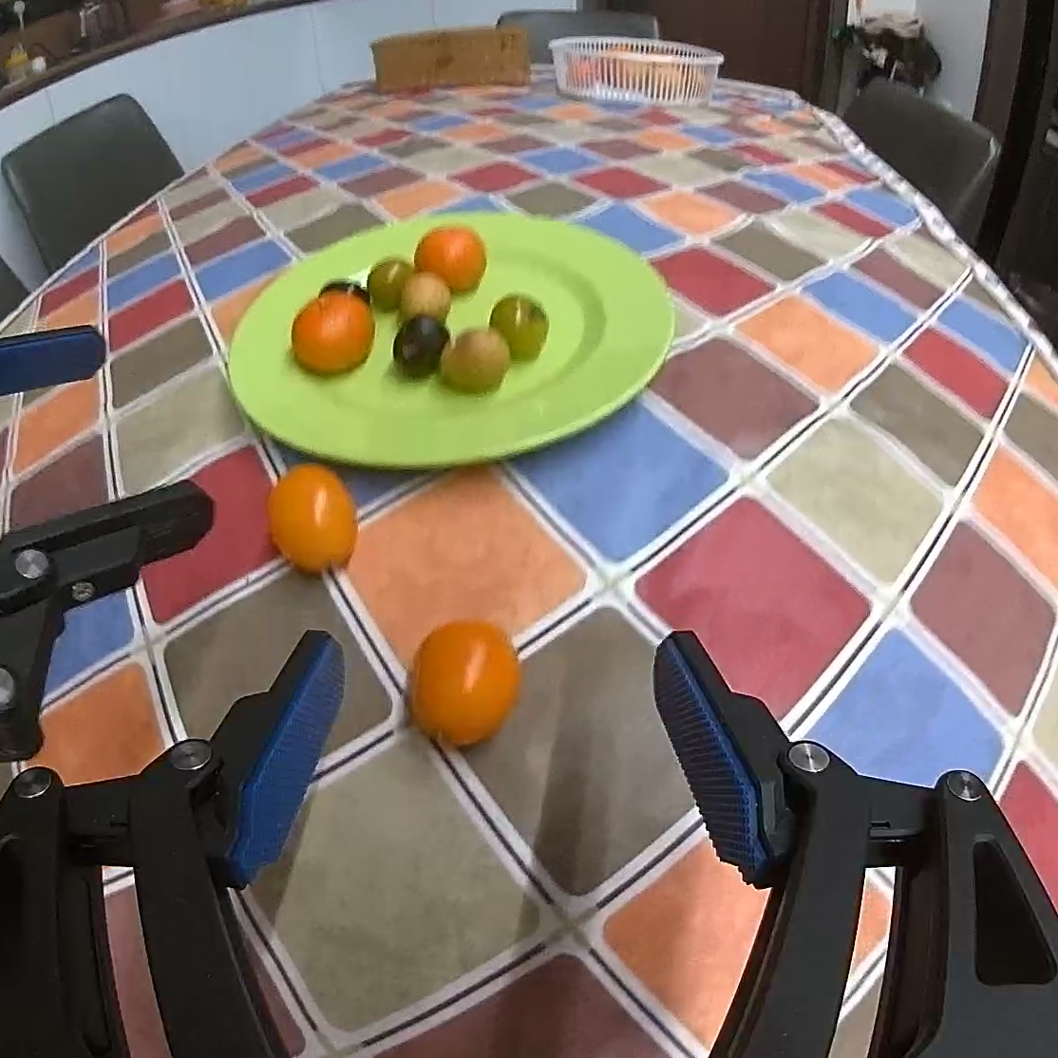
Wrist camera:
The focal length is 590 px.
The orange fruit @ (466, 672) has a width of 3.0 cm.
